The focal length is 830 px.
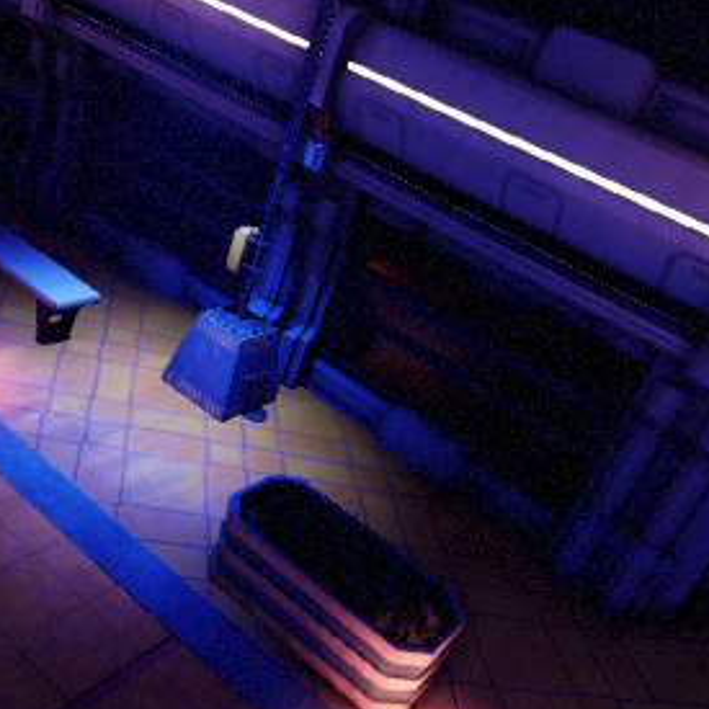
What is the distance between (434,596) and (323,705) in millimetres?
1325

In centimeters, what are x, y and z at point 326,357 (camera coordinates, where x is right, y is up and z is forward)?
(-39, -4, 1101)

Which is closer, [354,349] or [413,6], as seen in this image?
[413,6]

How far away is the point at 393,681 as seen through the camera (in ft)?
21.5

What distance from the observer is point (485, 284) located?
9519 millimetres

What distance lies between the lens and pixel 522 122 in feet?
25.4

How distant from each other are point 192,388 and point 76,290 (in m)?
1.82

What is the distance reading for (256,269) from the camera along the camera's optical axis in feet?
31.6

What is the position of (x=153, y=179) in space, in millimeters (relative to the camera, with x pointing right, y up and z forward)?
(-2992, 2586, 12232)

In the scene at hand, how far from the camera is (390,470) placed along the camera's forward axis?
10.1 meters

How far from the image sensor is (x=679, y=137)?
26.1ft

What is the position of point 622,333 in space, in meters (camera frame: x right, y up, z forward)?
(2.76, 0.21, 8.55)

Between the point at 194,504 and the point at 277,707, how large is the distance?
2461 mm

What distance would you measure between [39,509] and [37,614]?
1.25 m

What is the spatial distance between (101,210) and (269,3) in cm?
509

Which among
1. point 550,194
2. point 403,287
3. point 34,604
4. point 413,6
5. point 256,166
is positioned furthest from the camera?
point 256,166

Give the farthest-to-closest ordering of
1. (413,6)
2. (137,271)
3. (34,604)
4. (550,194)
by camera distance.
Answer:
1. (137,271)
2. (413,6)
3. (550,194)
4. (34,604)

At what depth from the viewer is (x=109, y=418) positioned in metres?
9.15

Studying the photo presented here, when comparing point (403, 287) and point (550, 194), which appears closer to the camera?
point (550, 194)

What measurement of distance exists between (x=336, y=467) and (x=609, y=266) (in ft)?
12.8

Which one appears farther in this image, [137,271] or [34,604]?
[137,271]

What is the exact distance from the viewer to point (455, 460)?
9947 mm

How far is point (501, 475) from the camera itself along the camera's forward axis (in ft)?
32.7
